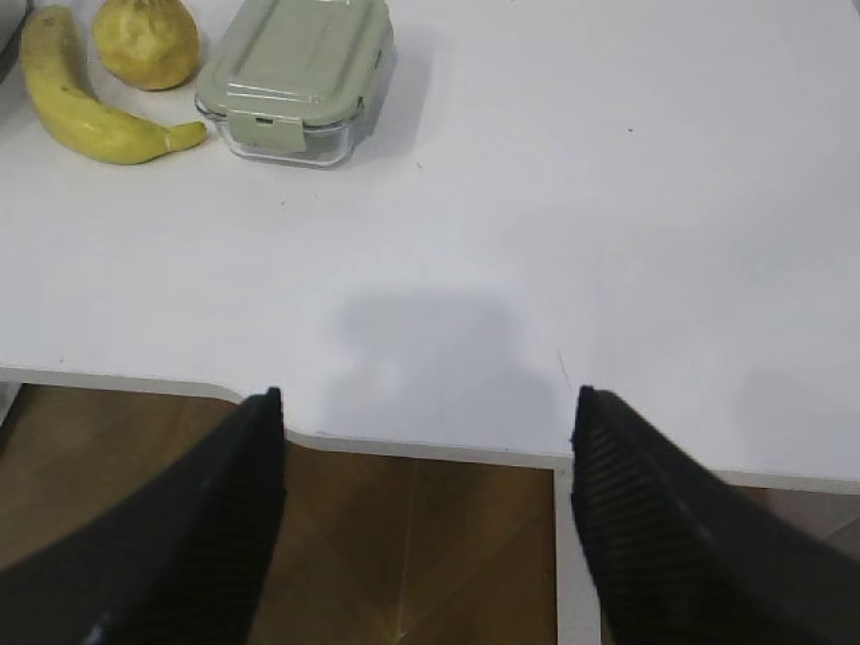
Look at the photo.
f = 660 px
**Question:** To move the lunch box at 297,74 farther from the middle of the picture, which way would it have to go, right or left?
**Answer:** left

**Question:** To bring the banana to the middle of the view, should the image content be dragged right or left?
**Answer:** right

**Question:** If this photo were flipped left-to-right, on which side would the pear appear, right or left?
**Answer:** right

